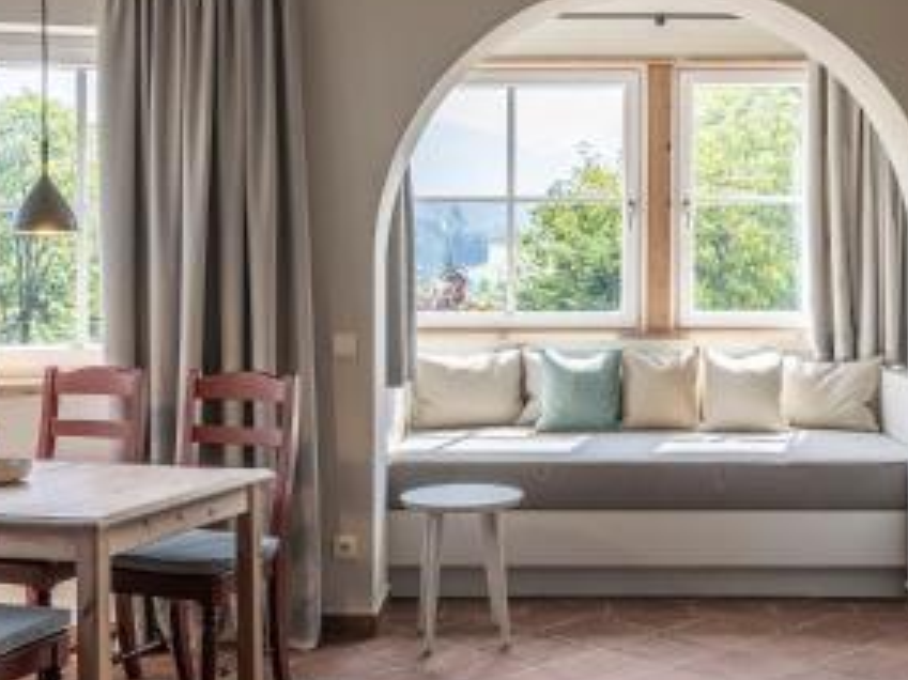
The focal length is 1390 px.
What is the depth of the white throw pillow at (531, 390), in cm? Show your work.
Edges: (533, 347), (531, 425)
Actual span ≈ 35.9 cm
Span in pixels = √((533 - 531)² + (425 - 347)²) = 78 px
Distance from the camera = focal length · actual span / span in pixels = 1390 · 35.9 / 78 = 639.8 cm
